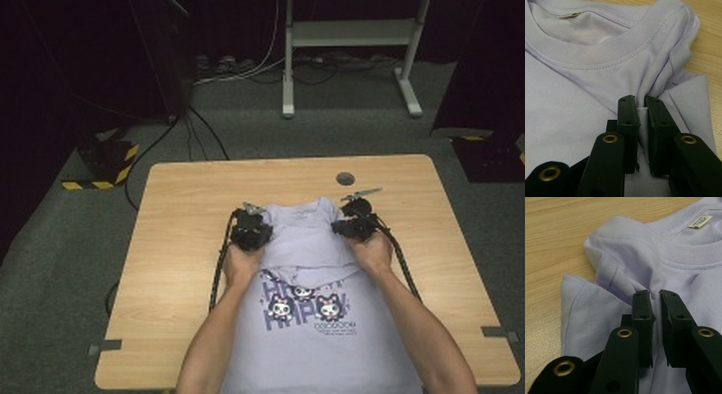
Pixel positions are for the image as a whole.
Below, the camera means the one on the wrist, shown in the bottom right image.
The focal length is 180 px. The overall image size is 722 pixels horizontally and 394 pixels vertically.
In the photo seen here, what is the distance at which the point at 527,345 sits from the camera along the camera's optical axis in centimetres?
10.4

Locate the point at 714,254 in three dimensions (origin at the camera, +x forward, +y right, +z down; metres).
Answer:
(0.133, 0.071, -0.032)

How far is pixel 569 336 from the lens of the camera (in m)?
0.089

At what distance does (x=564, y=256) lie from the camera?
13.5cm

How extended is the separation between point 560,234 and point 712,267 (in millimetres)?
121

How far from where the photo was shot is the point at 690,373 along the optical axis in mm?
72

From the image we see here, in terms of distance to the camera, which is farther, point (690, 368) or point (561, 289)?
point (561, 289)

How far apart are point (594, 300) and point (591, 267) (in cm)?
3.2

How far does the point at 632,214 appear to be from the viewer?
0.533 ft

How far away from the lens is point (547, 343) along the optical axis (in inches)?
4.11

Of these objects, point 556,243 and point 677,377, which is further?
point 556,243

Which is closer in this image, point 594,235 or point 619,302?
point 619,302

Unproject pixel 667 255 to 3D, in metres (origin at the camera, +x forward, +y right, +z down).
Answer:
(0.125, 0.031, -0.028)

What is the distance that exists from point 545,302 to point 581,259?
0.039 meters

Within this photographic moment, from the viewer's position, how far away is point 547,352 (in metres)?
0.102

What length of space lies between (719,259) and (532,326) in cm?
13.7

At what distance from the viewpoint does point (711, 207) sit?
0.167 meters
